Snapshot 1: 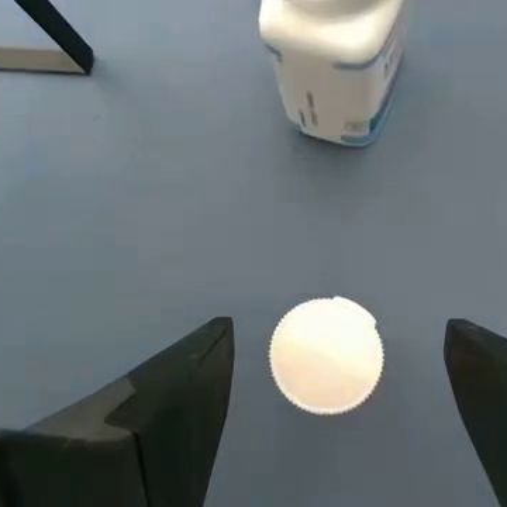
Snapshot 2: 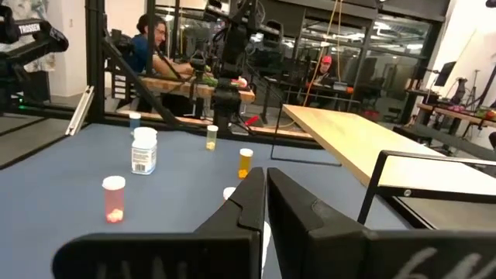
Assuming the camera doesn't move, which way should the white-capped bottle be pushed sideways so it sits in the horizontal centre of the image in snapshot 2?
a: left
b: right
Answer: b: right
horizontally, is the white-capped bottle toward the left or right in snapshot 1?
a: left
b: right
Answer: b: right
